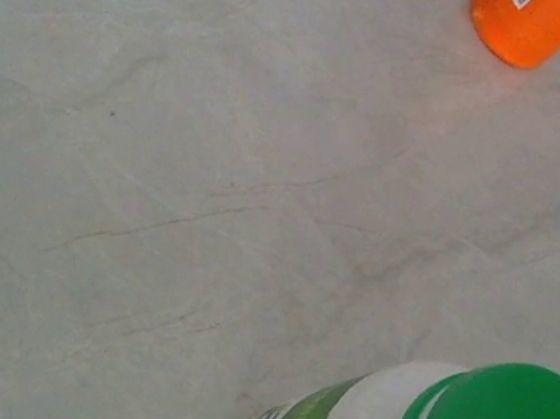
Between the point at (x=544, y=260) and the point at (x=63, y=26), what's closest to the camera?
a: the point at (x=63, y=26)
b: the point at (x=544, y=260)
a: the point at (x=63, y=26)
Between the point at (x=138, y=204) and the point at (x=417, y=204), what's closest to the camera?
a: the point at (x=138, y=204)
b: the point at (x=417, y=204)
a: the point at (x=138, y=204)
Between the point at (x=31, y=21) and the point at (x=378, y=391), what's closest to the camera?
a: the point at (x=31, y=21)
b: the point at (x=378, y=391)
b: the point at (x=378, y=391)
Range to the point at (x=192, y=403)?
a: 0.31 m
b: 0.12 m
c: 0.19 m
c: 0.19 m
